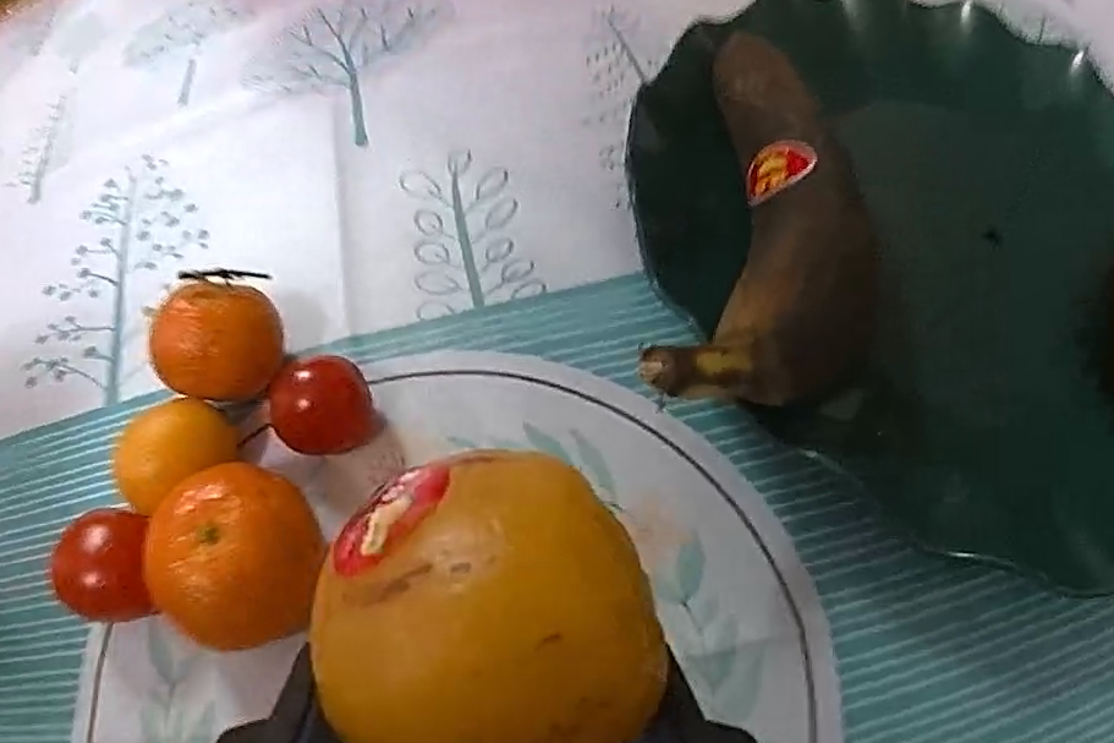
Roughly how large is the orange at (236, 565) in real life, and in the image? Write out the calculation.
Real size: about 4.2 cm
Edges: (198, 475), (268, 640)
Apparent size = sqrt((268 - 198)^2 + (640 - 475)^2) = 179 px
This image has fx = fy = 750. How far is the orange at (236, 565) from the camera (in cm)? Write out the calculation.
Depth = focal length * real size / apparent size = 750 * 4.2 / 179 = 17.6 cm
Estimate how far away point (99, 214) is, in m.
0.271
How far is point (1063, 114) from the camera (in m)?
0.199
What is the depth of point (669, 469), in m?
0.186
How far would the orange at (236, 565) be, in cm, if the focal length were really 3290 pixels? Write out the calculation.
Depth = focal length * real size / apparent size = 3290 * 4.2 / 179 = 77.2 cm
